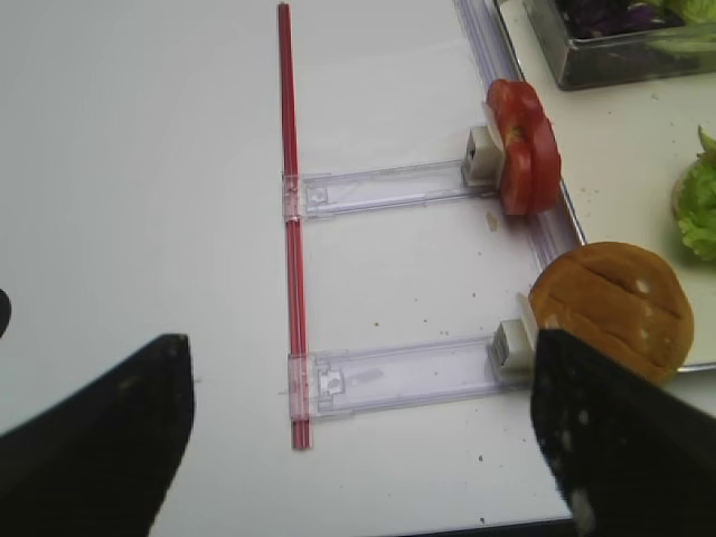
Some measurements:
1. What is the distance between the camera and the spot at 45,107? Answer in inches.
roughly 18.6 in
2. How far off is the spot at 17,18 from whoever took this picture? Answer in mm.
roughly 539 mm
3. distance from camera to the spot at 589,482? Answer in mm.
roughly 96 mm
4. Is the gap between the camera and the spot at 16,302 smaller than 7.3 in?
no
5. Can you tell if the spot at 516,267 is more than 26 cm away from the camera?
yes
